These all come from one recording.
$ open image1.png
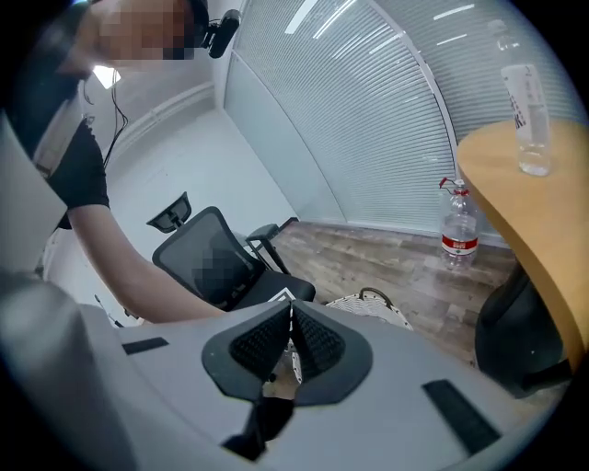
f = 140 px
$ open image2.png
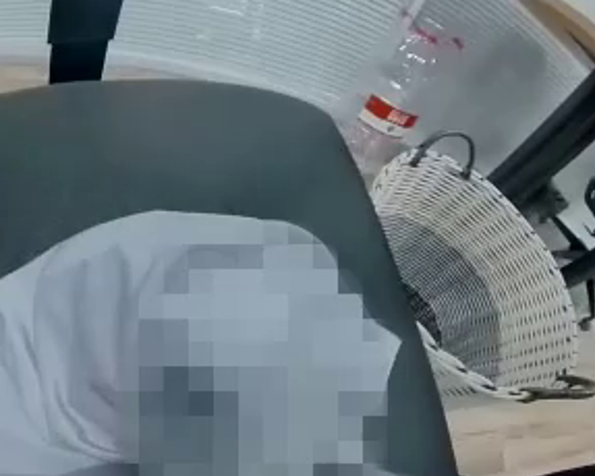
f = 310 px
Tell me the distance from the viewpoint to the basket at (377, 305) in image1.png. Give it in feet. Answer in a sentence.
The camera is separated from the basket at (377, 305) in image1.png by 1.4 feet.

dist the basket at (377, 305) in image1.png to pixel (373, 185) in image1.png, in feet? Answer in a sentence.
The distance from the basket at (377, 305) in image1.png to pixel (373, 185) in image1.png is 3.1 feet.

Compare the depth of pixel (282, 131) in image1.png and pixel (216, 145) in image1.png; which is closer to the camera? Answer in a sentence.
Pixel (282, 131) in image1.png and pixel (216, 145) in image1.png differ in depth, and the closer of them is pixel (282, 131) in image1.png.

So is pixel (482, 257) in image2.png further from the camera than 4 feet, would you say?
no

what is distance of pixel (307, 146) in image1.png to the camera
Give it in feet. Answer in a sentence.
Pixel (307, 146) in image1.png sits 4.1 feet from the camera.

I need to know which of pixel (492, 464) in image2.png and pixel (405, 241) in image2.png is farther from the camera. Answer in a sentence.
As for pixel (492, 464) in image2.png and pixel (405, 241) in image2.png, the farther away is pixel (492, 464) in image2.png.

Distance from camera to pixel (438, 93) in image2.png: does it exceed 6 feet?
no

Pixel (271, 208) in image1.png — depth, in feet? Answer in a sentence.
The z-distance from the camera to pixel (271, 208) in image1.png is 8.2 feet.

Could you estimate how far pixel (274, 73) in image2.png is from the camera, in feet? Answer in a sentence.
From the lens, pixel (274, 73) in image2.png is about 3.9 feet away.

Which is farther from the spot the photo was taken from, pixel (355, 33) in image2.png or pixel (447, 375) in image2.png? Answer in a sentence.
Between pixel (355, 33) in image2.png and pixel (447, 375) in image2.png, the greater distance from the camera belongs to pixel (355, 33) in image2.png.

